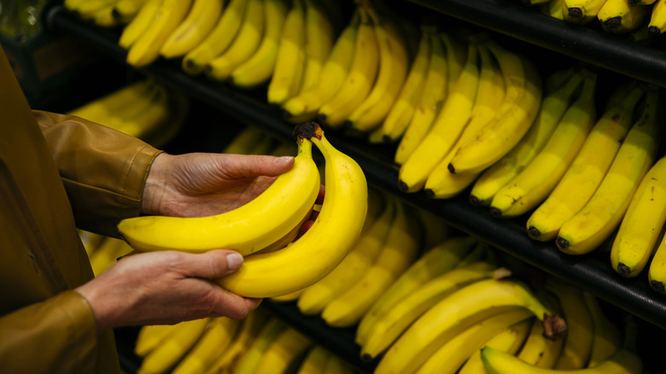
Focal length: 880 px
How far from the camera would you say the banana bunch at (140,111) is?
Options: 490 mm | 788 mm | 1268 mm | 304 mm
1268 mm
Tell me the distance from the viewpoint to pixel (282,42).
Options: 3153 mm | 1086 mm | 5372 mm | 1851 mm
1086 mm
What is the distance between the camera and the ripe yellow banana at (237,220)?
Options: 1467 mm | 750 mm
750 mm
